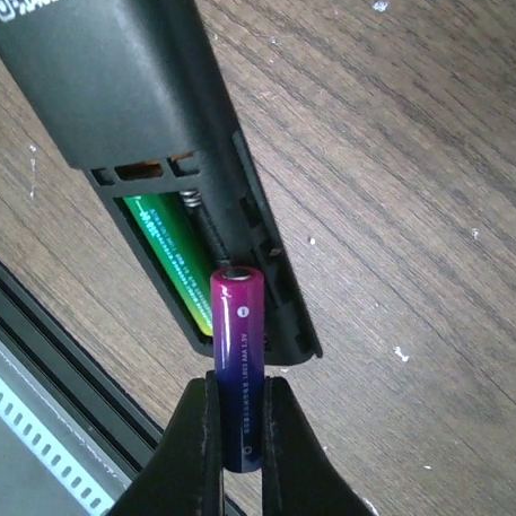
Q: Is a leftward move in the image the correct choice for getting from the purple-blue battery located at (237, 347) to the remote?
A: yes
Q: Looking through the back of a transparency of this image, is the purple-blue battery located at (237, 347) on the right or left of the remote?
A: left
